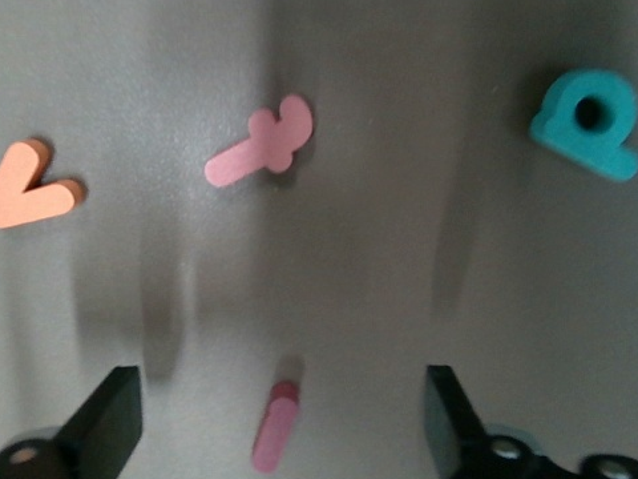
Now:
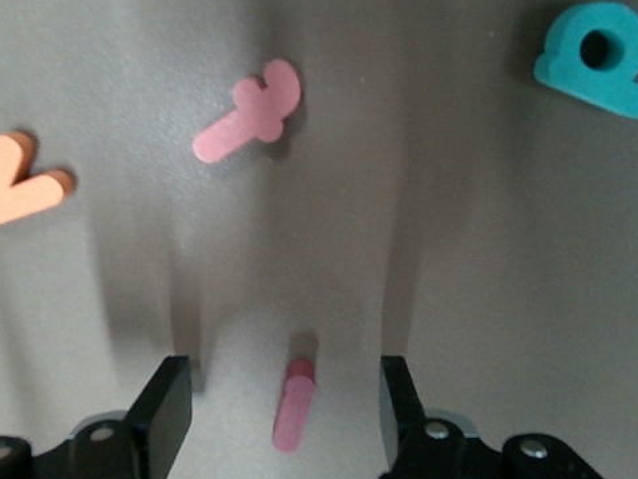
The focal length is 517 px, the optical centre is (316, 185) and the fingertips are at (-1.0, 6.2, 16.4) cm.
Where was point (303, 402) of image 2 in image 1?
[285, 424]
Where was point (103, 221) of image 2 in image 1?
[108, 233]
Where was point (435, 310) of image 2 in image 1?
[422, 345]
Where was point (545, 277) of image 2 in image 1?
[530, 321]
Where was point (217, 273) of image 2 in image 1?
[213, 292]
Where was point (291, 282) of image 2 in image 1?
[284, 307]
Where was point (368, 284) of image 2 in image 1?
[359, 315]
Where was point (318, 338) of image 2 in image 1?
[305, 363]
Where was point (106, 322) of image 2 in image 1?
[93, 332]
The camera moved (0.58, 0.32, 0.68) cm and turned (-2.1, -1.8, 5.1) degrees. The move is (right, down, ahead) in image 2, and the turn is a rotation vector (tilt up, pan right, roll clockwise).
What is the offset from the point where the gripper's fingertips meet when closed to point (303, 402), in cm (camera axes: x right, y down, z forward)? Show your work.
Same point in image 1: (285, 424)
Lens distortion: small
Corrected for the turn = (285, 424) rotated by (2.1, 1.8, -5.1) degrees = (322, 402)
Parallax in x = 322 - 303 = 19 px
Pixels from centre = 322 - 316 = 6 px
Depth = (focal length · move right - pixels from centre · move ahead) / parallax = (517 · 0.58 - 6 · 0.68) / 19 = (299.86 - 4.08) / 19 = 295.78 / 19 = 15.6 cm
Right of the camera = (x - centre x) · depth / focal length = (303 - 316) · 15.6 / 517 = -0.4 cm
Down from the camera = (y - centre y) · depth / focal length = (402 - 185) · 15.6 / 517 = 6.5 cm
From the fingertips = (right, down, depth) - fingertips = (-0.4, 6.5, 15.6) - (-1.0, 6.2, 16.4) = (0.6, 0.3, -0.8) cm
Is that point where the fingertips would close? yes
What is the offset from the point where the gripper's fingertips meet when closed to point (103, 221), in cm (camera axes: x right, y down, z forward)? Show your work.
Same point in image 1: (108, 233)
Lens distortion: small
Corrected for the turn = (108, 233) rotated by (2.1, 1.8, -5.1) degrees = (131, 231)
Parallax in x = 131 - 103 = 28 px
Pixels from centre = 131 - 316 = -185 px
Depth = (focal length · move right - pixels from centre · move ahead) / parallax = (517 · 0.58 - (-185) · 0.68) / 28 = (299.86 - (-125.8)) / 28 = 425.66 / 28 = 15.2 cm
Right of the camera = (x - centre x) · depth / focal length = (103 - 316) · 15.2 / 517 = -6.3 cm
Down from the camera = (y - centre y) · depth / focal length = (221 - 185) · 15.2 / 517 = 1.1 cm
From the fingertips = (right, down, depth) - fingertips = (-6.3, 1.1, 15.2) - (-1.0, 6.2, 16.4) = (-5.3, -5.1, -1.2) cm
Is that point where the fingertips would close? no
